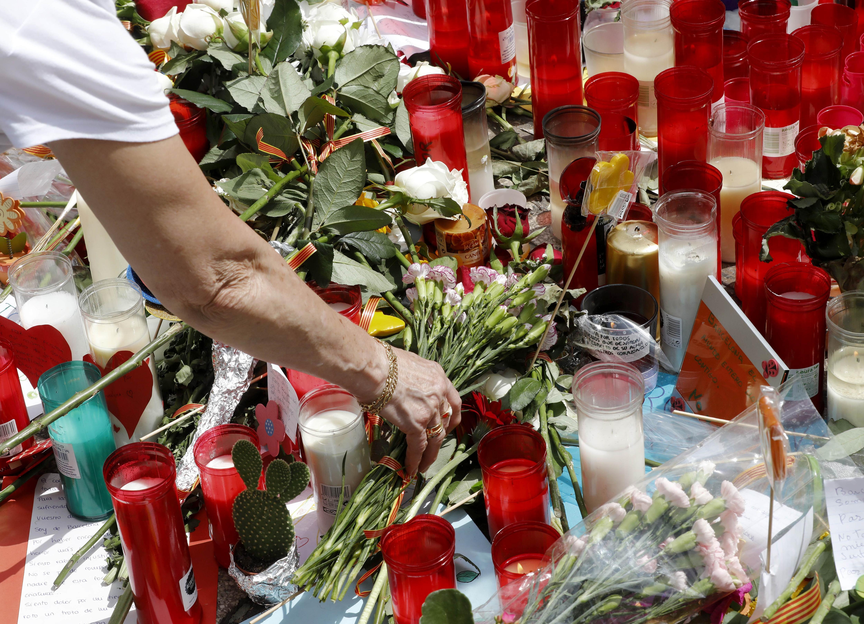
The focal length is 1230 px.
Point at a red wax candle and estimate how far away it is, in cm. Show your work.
Pixel: (799, 320)
Endpoints: (790, 262), (820, 412)
Apparent span = sqrt((820 - 790)^2 + (412 - 262)^2) = 153 px
True span ≈ 14.1 cm
Distance from the camera = focal length * true span / apparent span = 1230 * 14.1 / 153 = 113.4 cm
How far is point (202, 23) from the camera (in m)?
1.47
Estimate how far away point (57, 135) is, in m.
0.84
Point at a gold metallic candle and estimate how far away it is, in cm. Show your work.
Pixel: (633, 256)
Endpoints: (625, 221), (657, 301)
Apparent span = sqrt((657 - 625)^2 + (301 - 221)^2) = 86 px
True span ≈ 8.8 cm
Distance from the camera = focal length * true span / apparent span = 1230 * 8.8 / 86 = 125.9 cm
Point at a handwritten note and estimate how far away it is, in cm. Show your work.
Pixel: (54, 557)
Endpoints: (42, 475), (77, 622)
Apparent span = sqrt((77 - 42)^2 + (622 - 475)^2) = 151 px
True span ≈ 13.8 cm
Distance from the camera = focal length * true span / apparent span = 1230 * 13.8 / 151 = 112.4 cm
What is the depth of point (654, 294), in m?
1.27
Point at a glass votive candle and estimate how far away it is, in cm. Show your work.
Pixel: (683, 263)
Endpoints: (675, 368), (690, 190)
Apparent span = sqrt((690 - 675)^2 + (368 - 190)^2) = 179 px
True span ≈ 17.7 cm
Distance from the camera = focal length * true span / apparent span = 1230 * 17.7 / 179 = 121.6 cm
